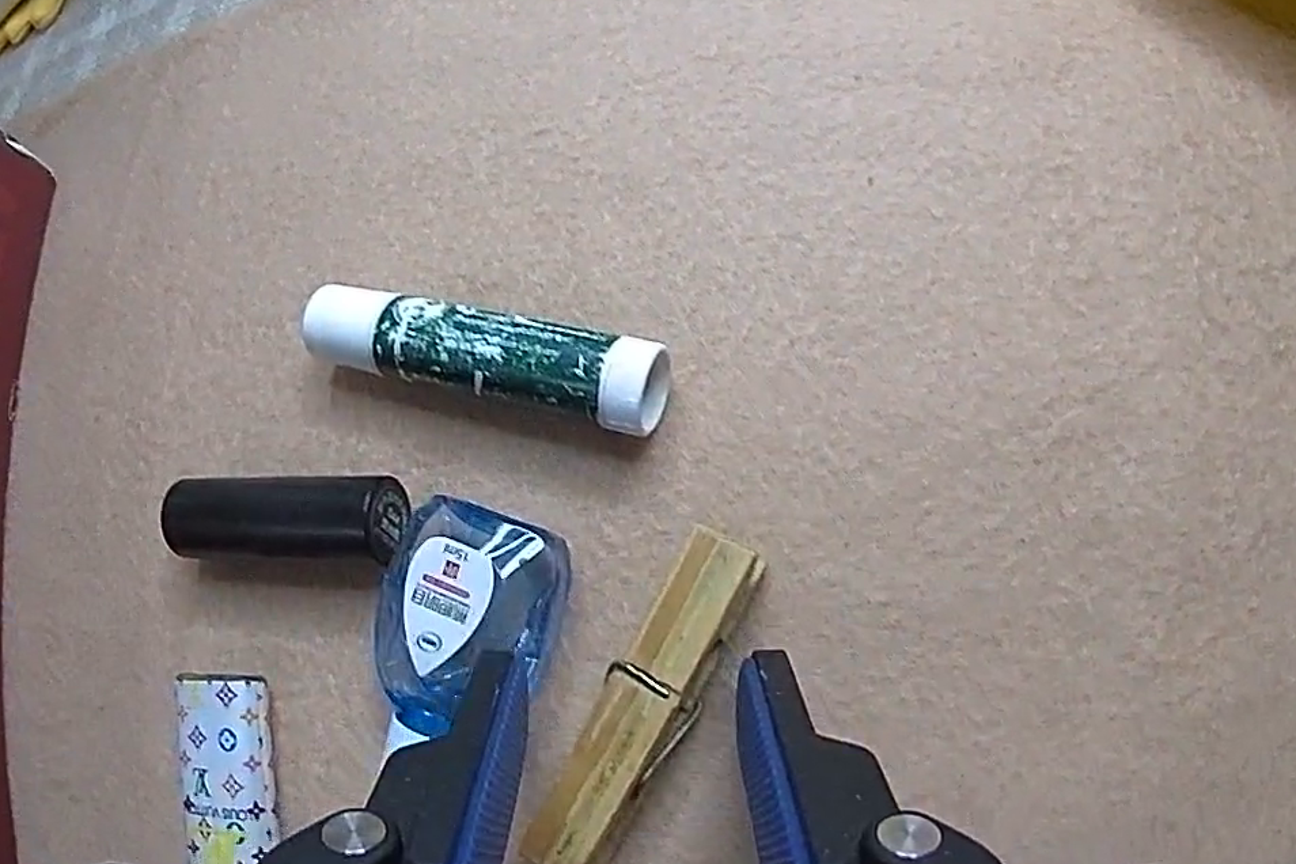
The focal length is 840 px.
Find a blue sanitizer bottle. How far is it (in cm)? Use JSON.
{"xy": [477, 579], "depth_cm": 12.8}
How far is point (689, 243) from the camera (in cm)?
15.1
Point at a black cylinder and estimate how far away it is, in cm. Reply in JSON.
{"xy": [213, 518], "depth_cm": 14.8}
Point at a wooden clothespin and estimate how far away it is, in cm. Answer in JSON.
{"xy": [651, 689], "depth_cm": 12.3}
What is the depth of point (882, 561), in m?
0.130
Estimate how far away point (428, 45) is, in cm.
18.0
